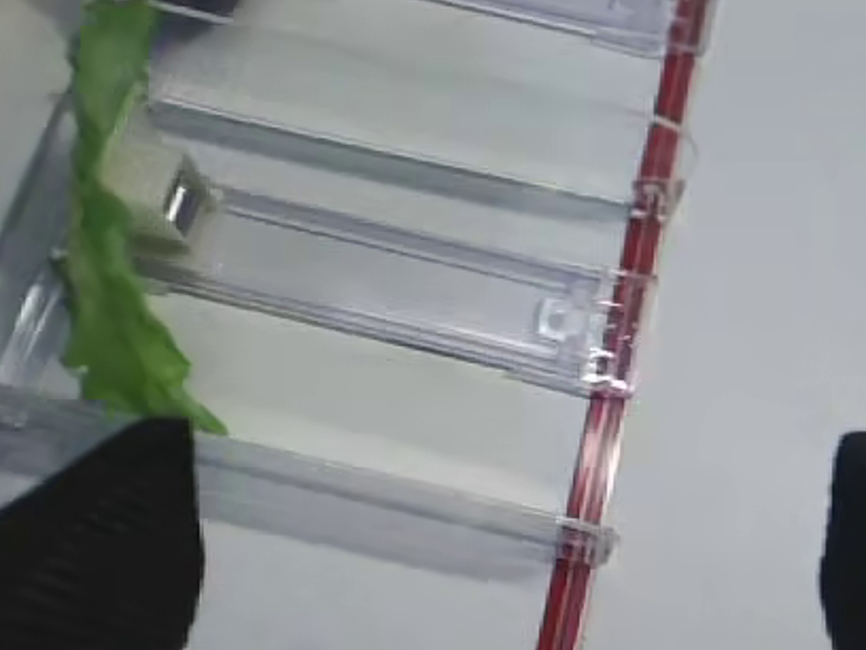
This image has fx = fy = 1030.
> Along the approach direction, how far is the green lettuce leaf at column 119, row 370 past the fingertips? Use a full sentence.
In the pointing direction, the distance still to close between the jaws and the green lettuce leaf at column 119, row 370 is 13.0 cm.
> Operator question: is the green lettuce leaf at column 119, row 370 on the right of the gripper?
No.
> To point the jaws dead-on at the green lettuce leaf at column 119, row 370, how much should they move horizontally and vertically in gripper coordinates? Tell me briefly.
Move 10.2 cm left and 5.3 cm down.
